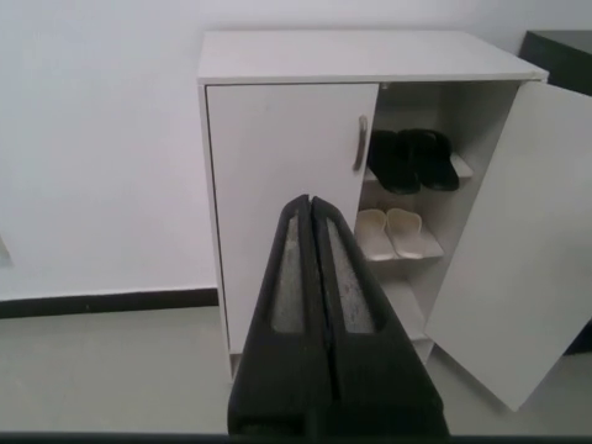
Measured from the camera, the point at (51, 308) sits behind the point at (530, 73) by 19.1 inches.
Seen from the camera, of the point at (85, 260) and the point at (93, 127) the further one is the point at (85, 260).
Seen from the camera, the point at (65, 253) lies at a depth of 38.2 inches.
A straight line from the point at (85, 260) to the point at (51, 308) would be 8.0 inches long.
